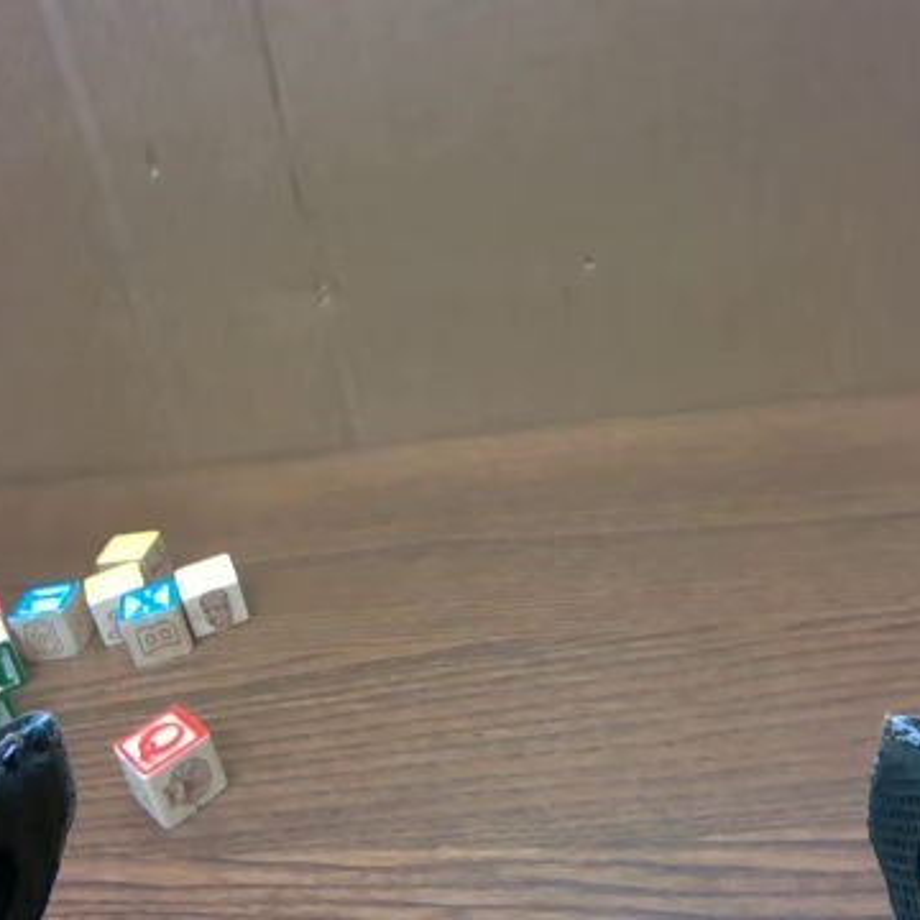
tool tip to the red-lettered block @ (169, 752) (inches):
11.0
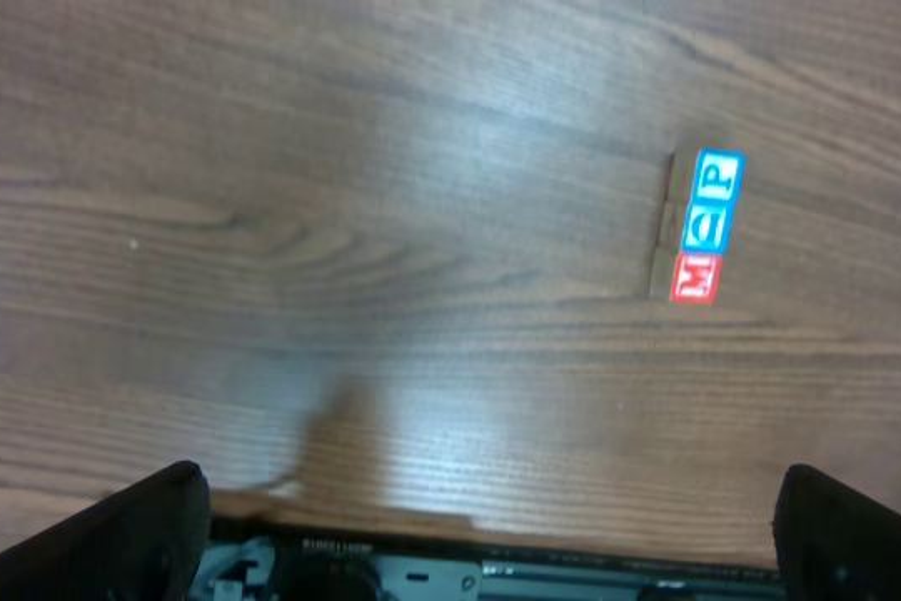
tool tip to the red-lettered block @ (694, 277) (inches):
10.9
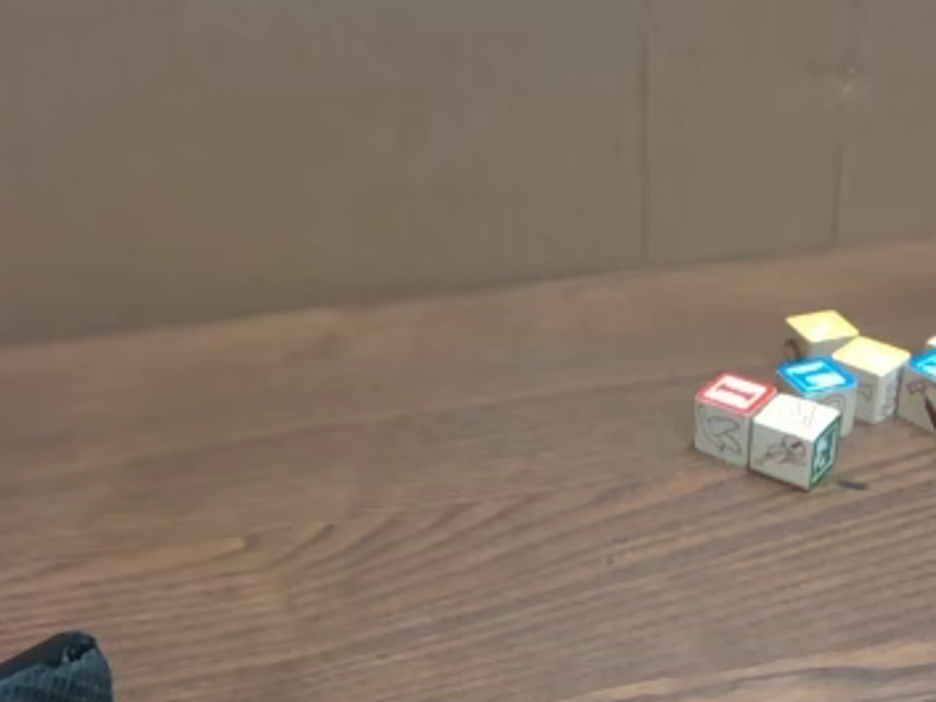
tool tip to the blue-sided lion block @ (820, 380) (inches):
13.9
